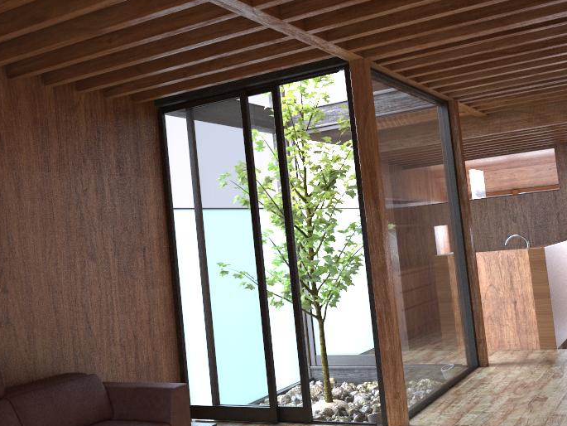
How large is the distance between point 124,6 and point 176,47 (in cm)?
58

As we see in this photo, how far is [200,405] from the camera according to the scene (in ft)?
17.2

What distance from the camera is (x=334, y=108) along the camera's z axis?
6996mm

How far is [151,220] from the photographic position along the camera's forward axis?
521cm

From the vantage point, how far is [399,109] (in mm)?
5372

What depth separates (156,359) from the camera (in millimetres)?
5098

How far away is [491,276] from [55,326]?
4.39 m

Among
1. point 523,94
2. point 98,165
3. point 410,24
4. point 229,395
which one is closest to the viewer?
point 410,24

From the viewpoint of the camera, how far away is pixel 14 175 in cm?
414

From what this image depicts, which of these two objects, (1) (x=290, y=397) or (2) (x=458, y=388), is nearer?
(1) (x=290, y=397)

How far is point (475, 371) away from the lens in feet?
20.2

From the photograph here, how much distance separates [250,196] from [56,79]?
4.89ft

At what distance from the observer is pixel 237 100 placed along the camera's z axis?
16.7 ft

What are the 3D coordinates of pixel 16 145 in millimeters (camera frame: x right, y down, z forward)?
(-1551, -391, 4169)

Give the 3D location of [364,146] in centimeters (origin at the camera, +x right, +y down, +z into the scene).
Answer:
(50, -42, 461)

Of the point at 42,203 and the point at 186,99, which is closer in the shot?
the point at 42,203

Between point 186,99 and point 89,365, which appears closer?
point 89,365

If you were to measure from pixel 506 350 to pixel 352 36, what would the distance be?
13.5 feet

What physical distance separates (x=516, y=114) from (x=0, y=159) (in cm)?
523

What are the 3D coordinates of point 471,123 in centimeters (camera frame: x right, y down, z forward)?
(193, -93, 765)

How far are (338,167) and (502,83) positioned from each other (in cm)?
149

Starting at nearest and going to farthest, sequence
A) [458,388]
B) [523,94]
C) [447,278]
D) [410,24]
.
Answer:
[410,24]
[458,388]
[447,278]
[523,94]

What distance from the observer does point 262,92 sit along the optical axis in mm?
5035
